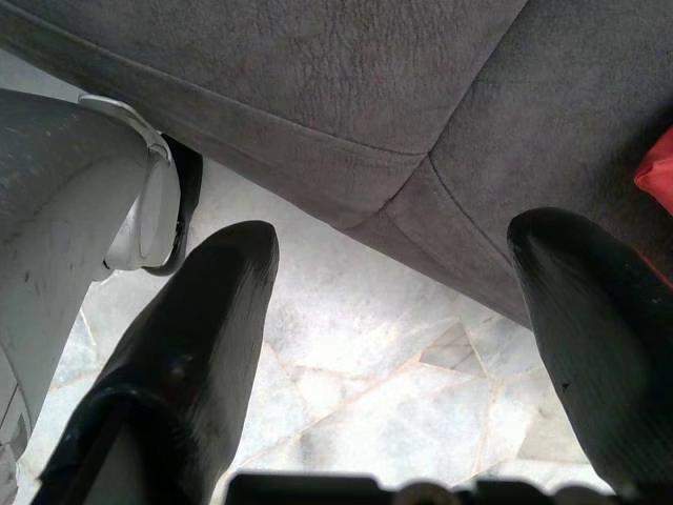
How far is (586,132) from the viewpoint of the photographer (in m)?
0.209

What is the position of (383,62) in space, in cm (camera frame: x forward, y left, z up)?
(18.4, -2.1, 7.8)

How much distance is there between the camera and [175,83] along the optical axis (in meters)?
0.210

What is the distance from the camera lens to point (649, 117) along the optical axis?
8.08 inches

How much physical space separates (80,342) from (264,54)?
56.0 cm

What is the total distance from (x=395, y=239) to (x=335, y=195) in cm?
5.8

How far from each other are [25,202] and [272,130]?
0.125 meters

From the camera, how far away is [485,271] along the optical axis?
294mm

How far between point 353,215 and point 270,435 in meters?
0.522

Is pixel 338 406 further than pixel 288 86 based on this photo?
Yes

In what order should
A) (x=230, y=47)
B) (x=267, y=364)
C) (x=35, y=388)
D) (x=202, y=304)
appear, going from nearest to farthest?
(x=202, y=304)
(x=35, y=388)
(x=230, y=47)
(x=267, y=364)

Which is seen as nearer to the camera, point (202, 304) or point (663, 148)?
point (202, 304)

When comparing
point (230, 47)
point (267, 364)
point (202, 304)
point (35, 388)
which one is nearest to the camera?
point (202, 304)

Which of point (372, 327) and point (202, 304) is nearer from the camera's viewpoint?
point (202, 304)

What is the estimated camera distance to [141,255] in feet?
0.899

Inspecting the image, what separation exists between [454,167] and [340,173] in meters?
0.062

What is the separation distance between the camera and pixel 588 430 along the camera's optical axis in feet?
0.238

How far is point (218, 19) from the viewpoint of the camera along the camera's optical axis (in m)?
0.173

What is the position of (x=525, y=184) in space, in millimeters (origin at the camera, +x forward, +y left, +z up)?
(225, -101, 31)

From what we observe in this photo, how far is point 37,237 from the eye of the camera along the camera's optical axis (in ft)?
0.390

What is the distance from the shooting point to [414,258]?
0.305m

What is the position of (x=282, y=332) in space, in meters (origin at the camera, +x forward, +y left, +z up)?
(0.636, 0.078, -0.135)

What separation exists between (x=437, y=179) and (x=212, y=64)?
125 mm
